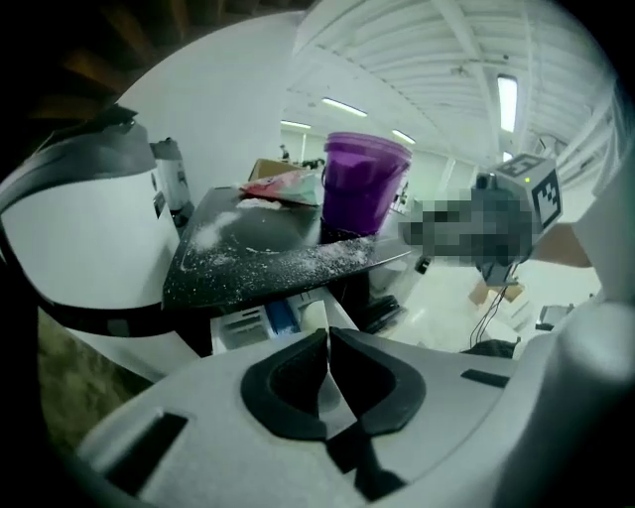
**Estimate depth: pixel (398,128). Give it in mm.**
3412 mm

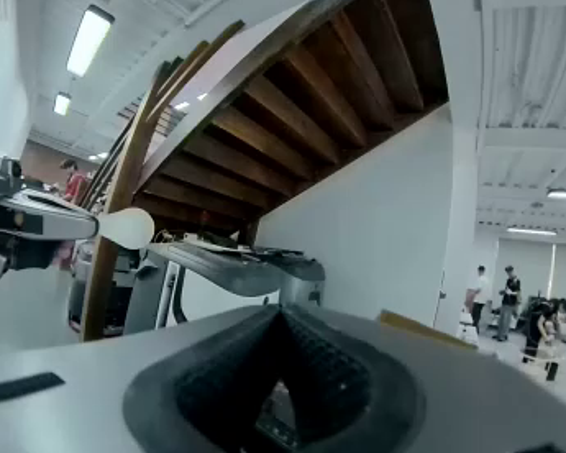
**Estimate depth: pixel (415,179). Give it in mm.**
1762 mm

